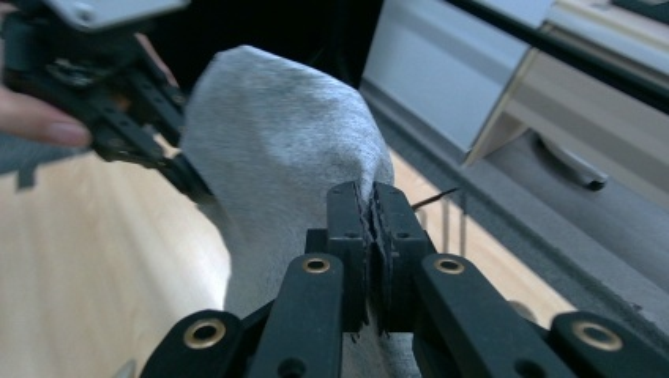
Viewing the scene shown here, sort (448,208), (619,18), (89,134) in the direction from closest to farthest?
(89,134) → (448,208) → (619,18)

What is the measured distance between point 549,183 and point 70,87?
6.017 ft

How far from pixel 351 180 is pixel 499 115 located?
1.499 m

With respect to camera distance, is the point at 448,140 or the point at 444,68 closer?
the point at 444,68

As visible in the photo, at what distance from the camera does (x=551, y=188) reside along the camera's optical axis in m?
1.581

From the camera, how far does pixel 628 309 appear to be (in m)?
1.187

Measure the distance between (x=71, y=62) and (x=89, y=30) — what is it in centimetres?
4.5

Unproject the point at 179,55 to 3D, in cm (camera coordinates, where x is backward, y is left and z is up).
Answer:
(-136.0, 61.7, 53.1)

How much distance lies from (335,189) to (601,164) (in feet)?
4.696

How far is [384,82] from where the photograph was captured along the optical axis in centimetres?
180.4

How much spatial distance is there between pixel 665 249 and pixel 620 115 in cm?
73.6

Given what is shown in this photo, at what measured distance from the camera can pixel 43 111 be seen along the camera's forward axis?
0.580 ft

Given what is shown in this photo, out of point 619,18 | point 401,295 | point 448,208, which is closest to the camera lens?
point 401,295

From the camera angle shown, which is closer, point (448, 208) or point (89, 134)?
point (89, 134)

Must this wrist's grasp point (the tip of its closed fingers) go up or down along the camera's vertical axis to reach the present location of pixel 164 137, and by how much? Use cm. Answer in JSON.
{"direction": "up", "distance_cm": 4.2}

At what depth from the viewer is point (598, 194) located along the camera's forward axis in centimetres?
160.2

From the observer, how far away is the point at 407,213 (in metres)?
0.087

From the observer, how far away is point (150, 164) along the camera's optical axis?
0.212 meters

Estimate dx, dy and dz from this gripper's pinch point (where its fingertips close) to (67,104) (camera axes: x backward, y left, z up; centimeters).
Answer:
(-7.0, 15.2, 5.2)

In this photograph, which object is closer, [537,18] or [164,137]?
[164,137]

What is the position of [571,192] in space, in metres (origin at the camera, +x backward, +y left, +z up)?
(-1.578, -1.104, -0.020)

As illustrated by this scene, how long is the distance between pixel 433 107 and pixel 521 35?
70.6 centimetres

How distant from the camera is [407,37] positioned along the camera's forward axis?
5.180 feet

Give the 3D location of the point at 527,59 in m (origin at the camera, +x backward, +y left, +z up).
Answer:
(-1.229, -0.700, 0.469)

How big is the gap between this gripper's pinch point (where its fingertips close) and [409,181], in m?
0.495

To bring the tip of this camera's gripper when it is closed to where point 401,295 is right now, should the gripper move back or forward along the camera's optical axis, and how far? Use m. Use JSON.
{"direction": "back", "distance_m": 0.035}

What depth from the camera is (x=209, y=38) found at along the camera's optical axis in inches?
53.67
